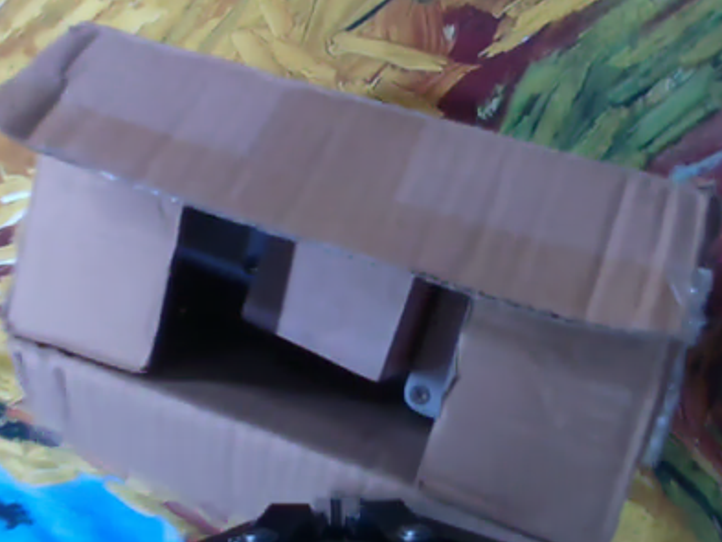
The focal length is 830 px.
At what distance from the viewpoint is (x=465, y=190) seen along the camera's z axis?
0.751ft

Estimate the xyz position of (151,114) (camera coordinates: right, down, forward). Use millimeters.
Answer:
(-63, -47, 250)

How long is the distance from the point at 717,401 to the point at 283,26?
26.1 cm

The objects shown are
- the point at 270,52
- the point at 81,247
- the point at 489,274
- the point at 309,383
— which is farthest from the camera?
the point at 270,52

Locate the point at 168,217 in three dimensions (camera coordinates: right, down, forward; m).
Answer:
(-0.062, -0.017, 0.267)

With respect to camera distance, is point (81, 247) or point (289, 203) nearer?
point (289, 203)

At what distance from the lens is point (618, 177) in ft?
0.751

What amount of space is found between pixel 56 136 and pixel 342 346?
0.379 feet

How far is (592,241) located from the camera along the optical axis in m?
0.217

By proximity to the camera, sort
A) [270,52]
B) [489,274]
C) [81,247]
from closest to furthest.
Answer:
[489,274] < [81,247] < [270,52]

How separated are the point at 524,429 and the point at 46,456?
0.292 m

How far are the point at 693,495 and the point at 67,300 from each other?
26.9cm

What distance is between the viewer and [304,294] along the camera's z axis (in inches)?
11.59

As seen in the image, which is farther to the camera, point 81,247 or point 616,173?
point 81,247

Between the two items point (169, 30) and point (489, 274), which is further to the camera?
point (169, 30)

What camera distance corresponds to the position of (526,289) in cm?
20.9

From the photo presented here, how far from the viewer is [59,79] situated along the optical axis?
256mm

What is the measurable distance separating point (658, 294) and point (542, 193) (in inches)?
1.65

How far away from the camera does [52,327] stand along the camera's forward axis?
0.276 m

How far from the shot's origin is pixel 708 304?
1.174 ft

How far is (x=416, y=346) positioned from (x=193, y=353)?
0.082m

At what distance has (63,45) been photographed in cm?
26.5

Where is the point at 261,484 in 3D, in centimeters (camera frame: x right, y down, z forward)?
(-3.2, 6.9, 26.6)
